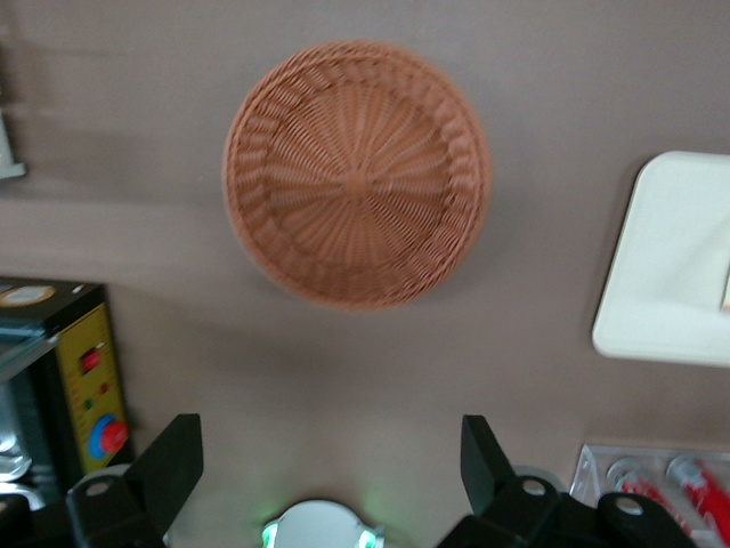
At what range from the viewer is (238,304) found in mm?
602

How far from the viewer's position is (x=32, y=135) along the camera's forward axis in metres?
0.533

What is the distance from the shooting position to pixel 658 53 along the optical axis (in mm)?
473

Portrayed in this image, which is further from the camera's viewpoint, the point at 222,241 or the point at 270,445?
the point at 270,445

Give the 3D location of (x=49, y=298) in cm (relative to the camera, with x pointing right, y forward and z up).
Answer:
(-39.0, 53.9, -2.3)

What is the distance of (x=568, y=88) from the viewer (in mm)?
489

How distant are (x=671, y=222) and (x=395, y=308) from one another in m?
0.355

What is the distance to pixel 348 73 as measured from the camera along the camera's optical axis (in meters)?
0.469

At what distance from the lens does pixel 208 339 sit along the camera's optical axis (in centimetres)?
62.4

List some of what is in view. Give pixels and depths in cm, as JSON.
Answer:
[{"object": "basket", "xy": [358, 174], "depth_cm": 52.0}, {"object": "tray", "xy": [673, 264], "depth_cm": 55.4}]

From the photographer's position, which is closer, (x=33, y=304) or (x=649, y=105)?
(x=649, y=105)

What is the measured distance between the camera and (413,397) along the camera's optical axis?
64.4 cm

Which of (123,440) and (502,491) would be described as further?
(123,440)

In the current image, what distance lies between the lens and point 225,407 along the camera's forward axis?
2.179 ft

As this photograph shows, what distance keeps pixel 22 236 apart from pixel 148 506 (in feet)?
2.047

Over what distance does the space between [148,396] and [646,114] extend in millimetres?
757

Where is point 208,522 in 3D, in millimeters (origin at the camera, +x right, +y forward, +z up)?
(-273, 751, -414)

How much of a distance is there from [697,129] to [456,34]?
294 mm
